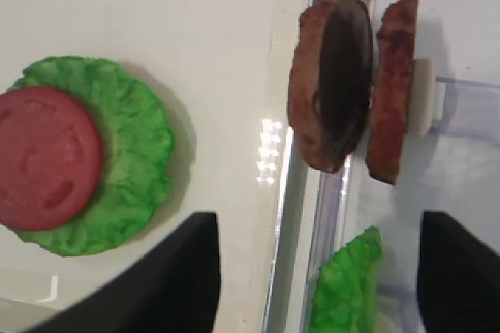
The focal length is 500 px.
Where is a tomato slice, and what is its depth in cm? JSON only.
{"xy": [44, 151], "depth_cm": 29.5}
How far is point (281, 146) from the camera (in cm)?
30.7
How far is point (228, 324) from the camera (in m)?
0.310
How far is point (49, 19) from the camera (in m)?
0.331
